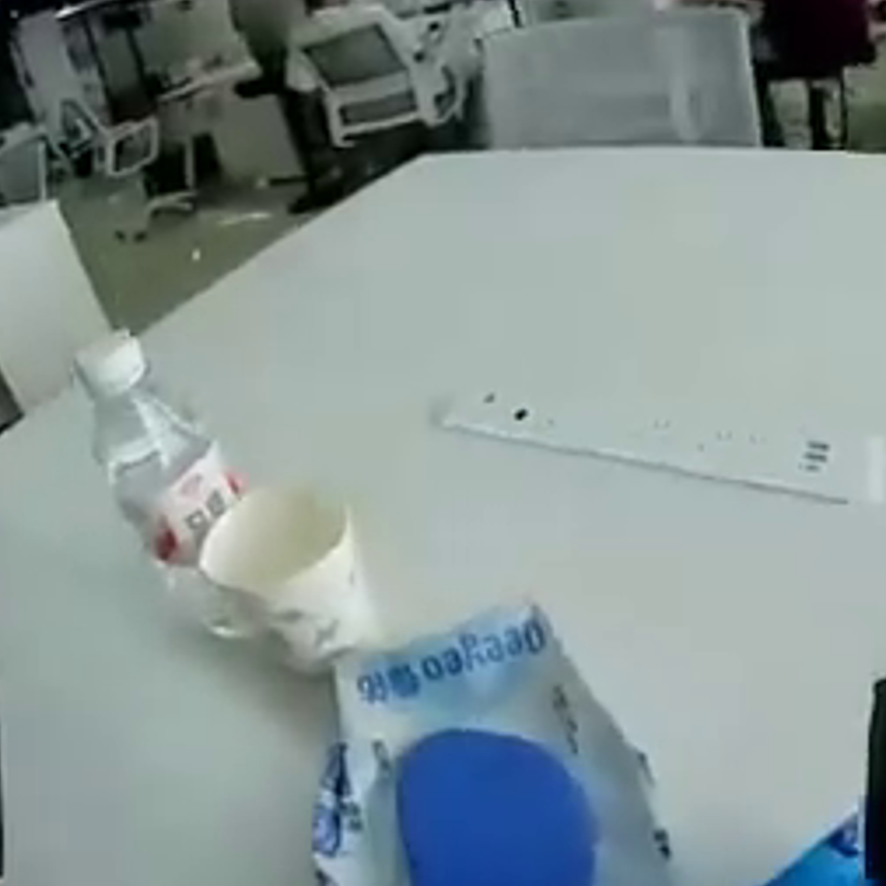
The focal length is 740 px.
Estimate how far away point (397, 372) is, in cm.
60.4
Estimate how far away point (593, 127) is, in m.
1.158
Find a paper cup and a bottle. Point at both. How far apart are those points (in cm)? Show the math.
Paper cup: pixel (278, 558), depth ≈ 33.3 cm
Bottle: pixel (169, 478), depth ≈ 34.1 cm
Difference in the image plane ≈ 6.5 cm
Depth difference = 34.1 - 33.3 = 0.8 cm
Straight-line distance = sqrt(difference in the image plane^2 + depth difference^2) = sqrt(6.5^2 + 0.8^2) = 6.5 cm
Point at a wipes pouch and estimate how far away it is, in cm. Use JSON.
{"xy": [488, 845], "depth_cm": 24.0}
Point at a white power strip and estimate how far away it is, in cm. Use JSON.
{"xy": [786, 460], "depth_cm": 40.0}
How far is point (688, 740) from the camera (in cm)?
27.3
